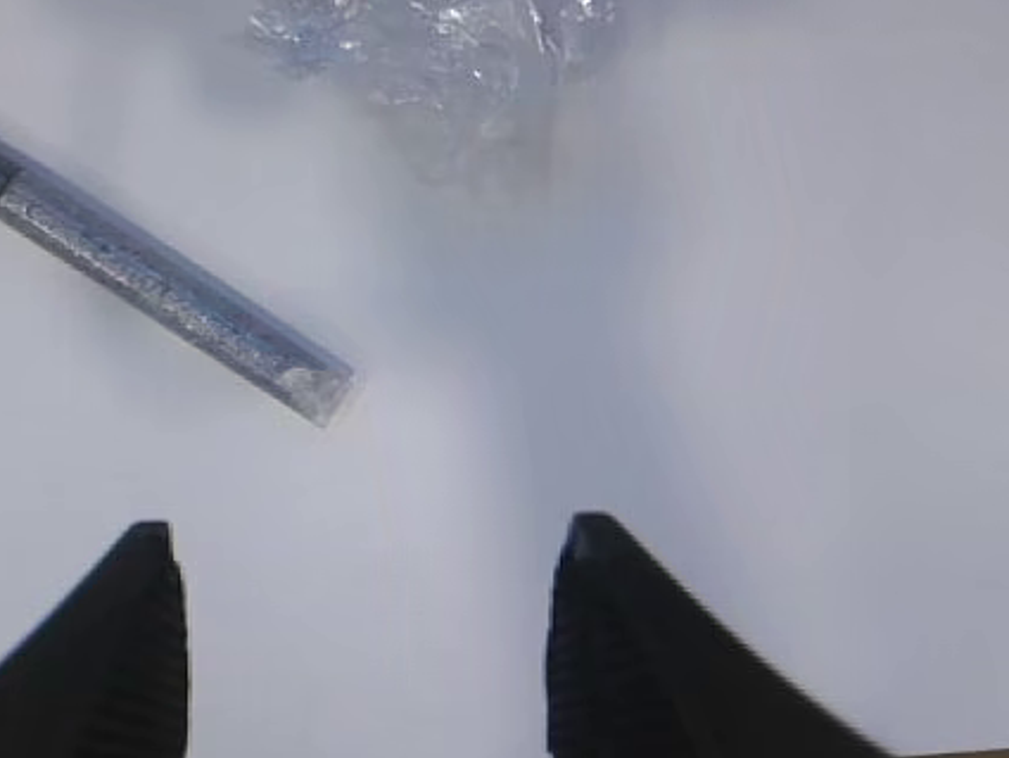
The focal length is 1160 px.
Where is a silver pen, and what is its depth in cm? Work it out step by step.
Pixel: (43, 207)
Opposite edges: (98, 282), (135, 226)
Apparent span = √((135 − 98)² + (282 − 226)²) = 67 px
Real span ≈ 1.8 cm
Distance from the camera = focal length × real span / apparent span = 1160 × 1.8 / 67 = 31.2 cm
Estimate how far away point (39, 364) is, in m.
0.304
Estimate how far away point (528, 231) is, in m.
0.296
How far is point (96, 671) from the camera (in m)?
0.087
